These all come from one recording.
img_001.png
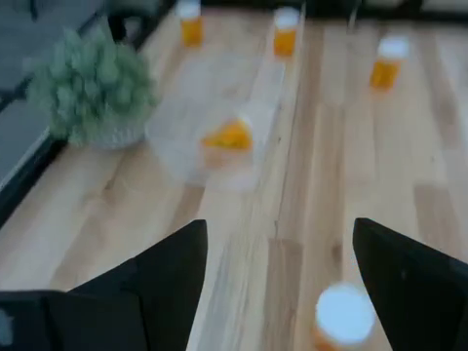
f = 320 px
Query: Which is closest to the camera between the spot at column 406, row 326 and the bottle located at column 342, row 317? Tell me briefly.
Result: Going with the spot at column 406, row 326.
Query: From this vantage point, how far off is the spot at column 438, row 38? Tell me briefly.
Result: Depth: 62.1cm.
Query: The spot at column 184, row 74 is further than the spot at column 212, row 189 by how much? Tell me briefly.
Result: Estimated 16.7cm.
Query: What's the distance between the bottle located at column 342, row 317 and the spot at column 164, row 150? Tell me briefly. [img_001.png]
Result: About 32.2cm, straight-line.
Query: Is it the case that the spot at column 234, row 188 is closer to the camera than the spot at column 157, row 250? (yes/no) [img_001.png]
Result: no
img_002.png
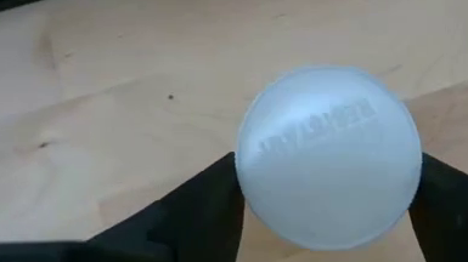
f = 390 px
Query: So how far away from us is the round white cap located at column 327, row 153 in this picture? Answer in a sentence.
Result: I'd say 8.9cm.
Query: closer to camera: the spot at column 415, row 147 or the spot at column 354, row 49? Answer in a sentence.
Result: The spot at column 415, row 147 sits closer.
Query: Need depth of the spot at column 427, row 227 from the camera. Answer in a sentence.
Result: It's 8.7cm away.
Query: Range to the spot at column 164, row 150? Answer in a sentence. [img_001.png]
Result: The camera is 46.2cm from the spot at column 164, row 150.
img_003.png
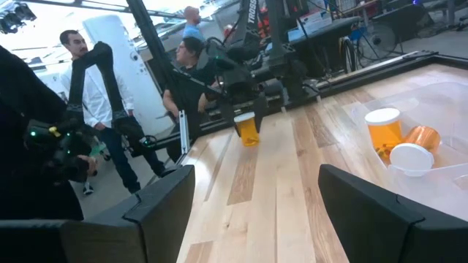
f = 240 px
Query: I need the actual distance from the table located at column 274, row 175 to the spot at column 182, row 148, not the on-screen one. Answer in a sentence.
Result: It comes to 38.0cm.
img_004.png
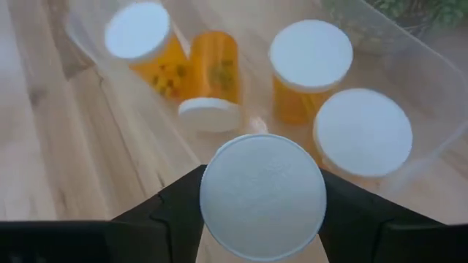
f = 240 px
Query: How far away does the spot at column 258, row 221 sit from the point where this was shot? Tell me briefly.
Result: Depth: 8.0cm.
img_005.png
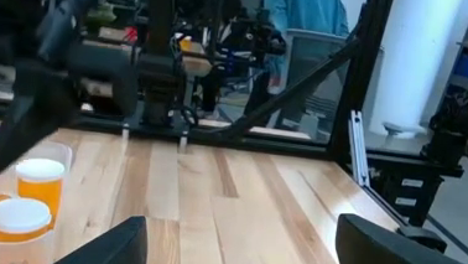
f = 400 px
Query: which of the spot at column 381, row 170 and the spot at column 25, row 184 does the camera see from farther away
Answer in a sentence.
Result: The spot at column 381, row 170, it's more distant.
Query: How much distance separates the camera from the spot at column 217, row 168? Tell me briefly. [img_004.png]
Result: Depth: 8.7cm.
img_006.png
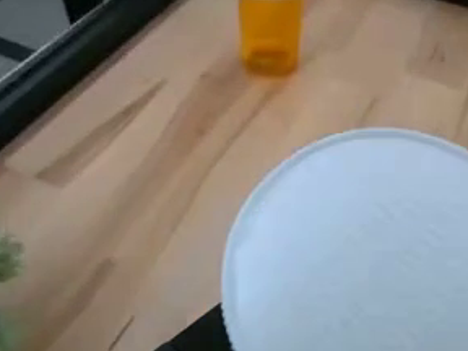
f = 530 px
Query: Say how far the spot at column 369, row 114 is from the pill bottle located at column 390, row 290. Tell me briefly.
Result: Roughly 28.1cm in a straight line.
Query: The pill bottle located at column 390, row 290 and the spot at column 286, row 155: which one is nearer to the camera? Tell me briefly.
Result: Looks like the pill bottle located at column 390, row 290.
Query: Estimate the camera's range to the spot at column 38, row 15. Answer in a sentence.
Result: It's 207.9cm away.
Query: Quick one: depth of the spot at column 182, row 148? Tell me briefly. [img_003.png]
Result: Approximately 73.5cm.
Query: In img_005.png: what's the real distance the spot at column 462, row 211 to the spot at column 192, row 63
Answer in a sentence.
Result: The distance is about 253.7cm.
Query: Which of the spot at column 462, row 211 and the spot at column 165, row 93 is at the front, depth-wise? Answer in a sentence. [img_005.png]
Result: The spot at column 165, row 93 is nearer the lens.
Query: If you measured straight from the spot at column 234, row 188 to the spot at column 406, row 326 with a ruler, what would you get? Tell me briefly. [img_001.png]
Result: About 34.3cm.
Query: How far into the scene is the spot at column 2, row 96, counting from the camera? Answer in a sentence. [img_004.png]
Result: It's roughly 25.7cm from the lens.
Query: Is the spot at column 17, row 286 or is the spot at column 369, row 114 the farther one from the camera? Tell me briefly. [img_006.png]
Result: Looks like the spot at column 369, row 114.
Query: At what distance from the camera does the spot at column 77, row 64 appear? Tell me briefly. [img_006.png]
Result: Looks like 36.2cm.
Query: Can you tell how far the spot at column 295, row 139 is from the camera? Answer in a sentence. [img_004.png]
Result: I'd estimate 19.1cm.
